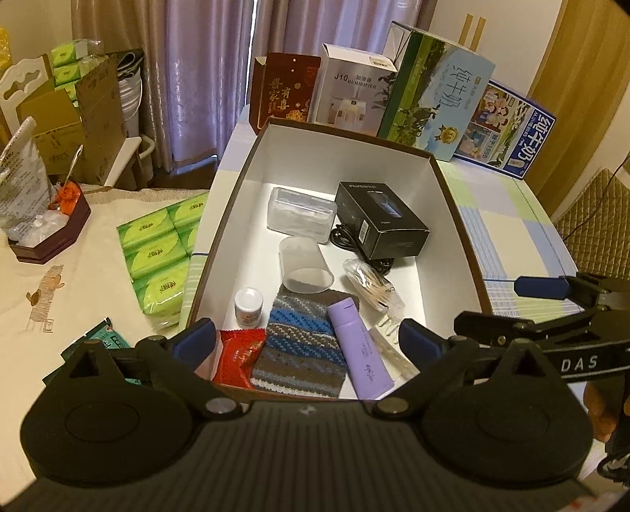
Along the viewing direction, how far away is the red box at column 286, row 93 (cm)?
48.5 cm from the camera.
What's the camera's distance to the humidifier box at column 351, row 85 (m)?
It's about 0.472 m away.
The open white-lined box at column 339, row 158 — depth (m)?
I'd estimate 0.405 m.
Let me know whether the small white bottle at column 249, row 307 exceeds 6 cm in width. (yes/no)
No.
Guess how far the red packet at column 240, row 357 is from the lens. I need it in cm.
Looks like 24.1 cm.
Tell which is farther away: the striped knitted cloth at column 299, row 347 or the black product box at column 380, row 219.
Farther: the black product box
